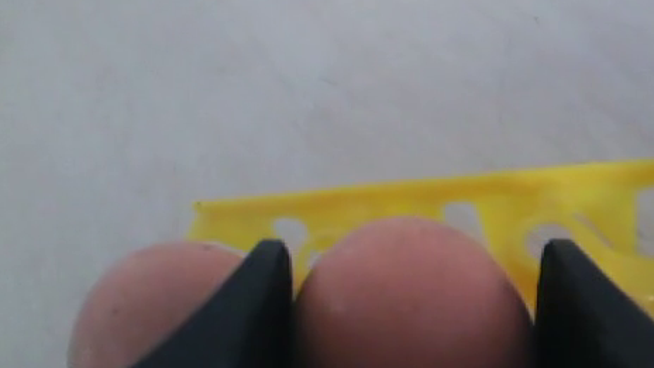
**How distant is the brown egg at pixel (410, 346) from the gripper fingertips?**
about 1.0 inches

